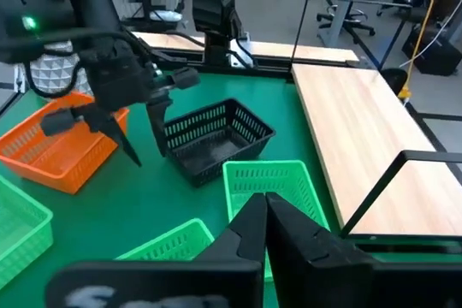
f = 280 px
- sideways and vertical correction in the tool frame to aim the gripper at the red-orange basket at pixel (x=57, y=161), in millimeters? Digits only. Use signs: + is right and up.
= [-274, -93]
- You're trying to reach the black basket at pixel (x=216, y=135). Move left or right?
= left
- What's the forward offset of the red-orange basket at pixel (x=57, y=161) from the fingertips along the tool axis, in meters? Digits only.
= 0.281
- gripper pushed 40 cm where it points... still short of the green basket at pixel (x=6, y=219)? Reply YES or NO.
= NO
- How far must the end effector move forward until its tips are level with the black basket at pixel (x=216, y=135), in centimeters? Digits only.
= 36.5
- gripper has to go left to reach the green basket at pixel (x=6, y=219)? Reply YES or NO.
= YES
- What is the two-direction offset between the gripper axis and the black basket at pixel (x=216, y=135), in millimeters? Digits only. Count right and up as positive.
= [-46, -79]
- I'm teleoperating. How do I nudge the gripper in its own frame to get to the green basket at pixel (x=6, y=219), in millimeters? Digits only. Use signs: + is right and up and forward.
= [-293, -134, 192]
